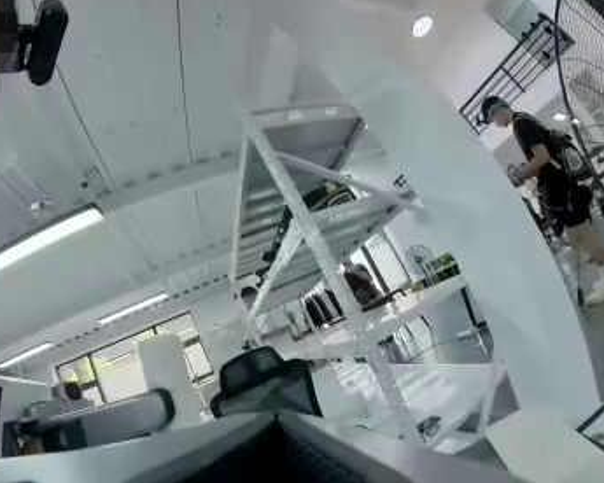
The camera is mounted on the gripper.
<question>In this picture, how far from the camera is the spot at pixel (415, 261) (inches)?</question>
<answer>224.3 inches</answer>
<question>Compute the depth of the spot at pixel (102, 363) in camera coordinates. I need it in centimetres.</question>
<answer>382.0 centimetres</answer>
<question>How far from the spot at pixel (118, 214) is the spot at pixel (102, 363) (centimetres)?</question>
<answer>368.8 centimetres</answer>
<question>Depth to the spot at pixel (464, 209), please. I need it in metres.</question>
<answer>0.787 metres</answer>
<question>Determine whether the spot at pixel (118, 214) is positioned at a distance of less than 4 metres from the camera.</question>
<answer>Yes</answer>
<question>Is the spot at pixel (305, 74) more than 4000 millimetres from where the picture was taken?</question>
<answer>No</answer>
